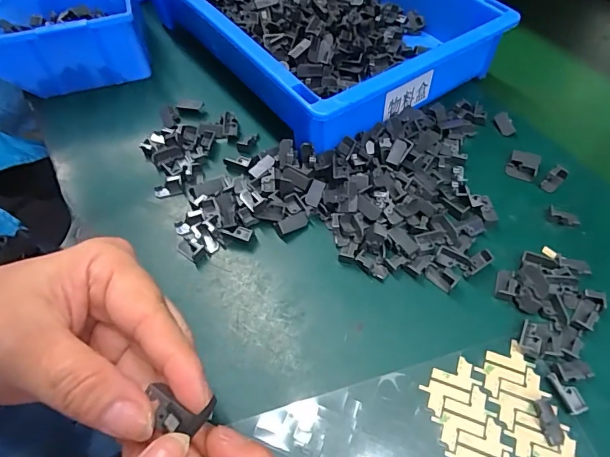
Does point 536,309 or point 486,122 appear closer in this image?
point 536,309

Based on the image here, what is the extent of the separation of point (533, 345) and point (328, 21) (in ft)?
0.99

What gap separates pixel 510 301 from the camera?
0.877ft

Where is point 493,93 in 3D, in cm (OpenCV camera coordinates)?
(17.9, -12.9, 39.3)

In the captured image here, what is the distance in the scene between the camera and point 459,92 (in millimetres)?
372

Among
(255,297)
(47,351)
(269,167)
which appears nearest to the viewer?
(47,351)

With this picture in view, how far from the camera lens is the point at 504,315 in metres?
0.27

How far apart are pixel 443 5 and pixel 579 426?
35.4 centimetres

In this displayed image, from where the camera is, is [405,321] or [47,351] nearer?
[47,351]

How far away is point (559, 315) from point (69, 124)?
15.73 inches

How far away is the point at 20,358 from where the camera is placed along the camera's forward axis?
0.16 metres

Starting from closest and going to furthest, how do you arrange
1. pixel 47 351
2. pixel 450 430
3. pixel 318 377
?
1. pixel 47 351
2. pixel 450 430
3. pixel 318 377

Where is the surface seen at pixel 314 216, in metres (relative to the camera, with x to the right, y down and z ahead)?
(0.008, -0.009, 0.318)

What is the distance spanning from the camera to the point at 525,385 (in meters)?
0.24

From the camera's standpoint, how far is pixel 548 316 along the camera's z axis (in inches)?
10.15

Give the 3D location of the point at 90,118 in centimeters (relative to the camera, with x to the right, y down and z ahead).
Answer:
(-18.2, -9.6, 38.9)

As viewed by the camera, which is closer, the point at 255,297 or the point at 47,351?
the point at 47,351

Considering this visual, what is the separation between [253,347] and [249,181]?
123mm

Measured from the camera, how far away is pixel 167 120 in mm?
374

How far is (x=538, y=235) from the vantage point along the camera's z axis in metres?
0.29

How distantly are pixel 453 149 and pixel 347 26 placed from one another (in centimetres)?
14.1

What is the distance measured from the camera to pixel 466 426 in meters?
0.23

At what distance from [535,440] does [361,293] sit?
0.406ft
